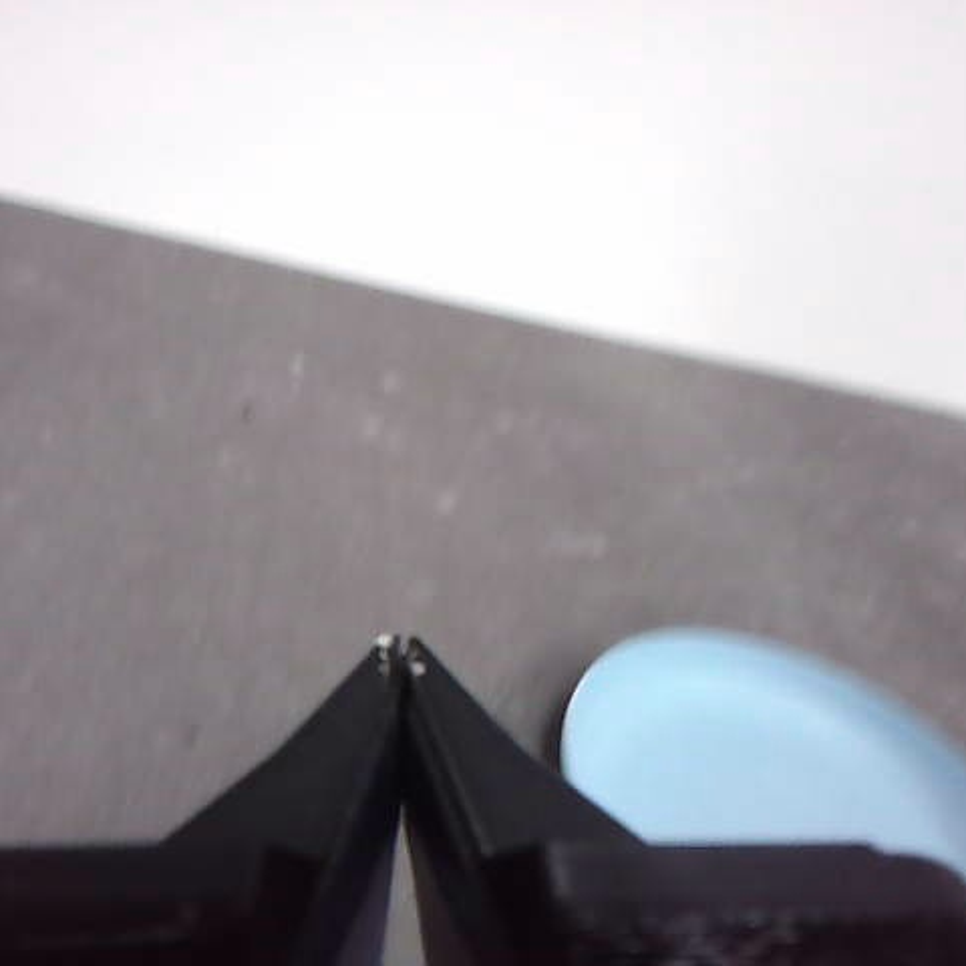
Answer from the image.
Q: Gripper needs to face the light-blue plate at 703,735. What's the shift across and up/down in inches?
A: right 5.0 inches, down 6.4 inches
Q: From the fingertips, how far forward (along the gripper axis) is the light-blue plate at 703,735 in inches?
A: about 8.2 inches
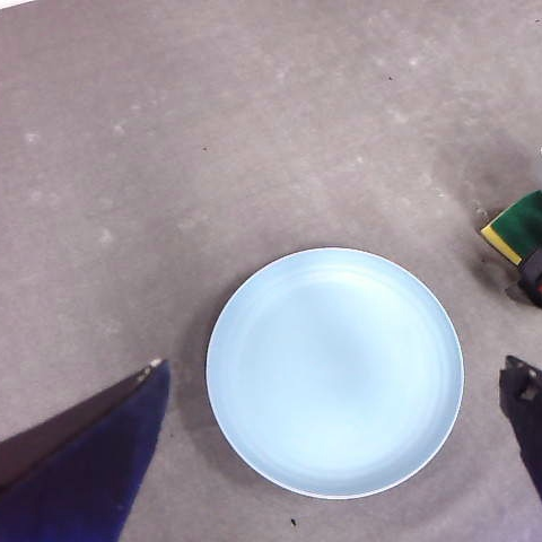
Q: From the fingertips, how far forward (along the gripper axis) is the light-blue plate at 303,355 in inches?
A: about 10.2 inches
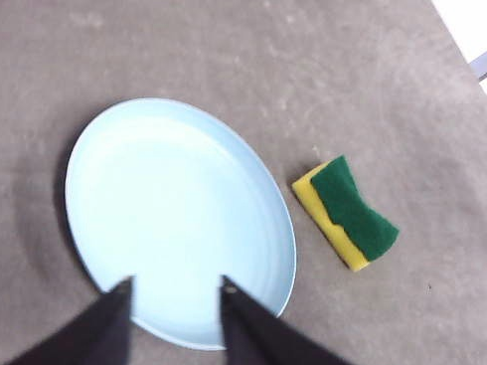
Q: From the fingertips, how far forward (along the gripper axis) is the yellow-and-green sponge at 360,234 in inches?
A: about 11.1 inches
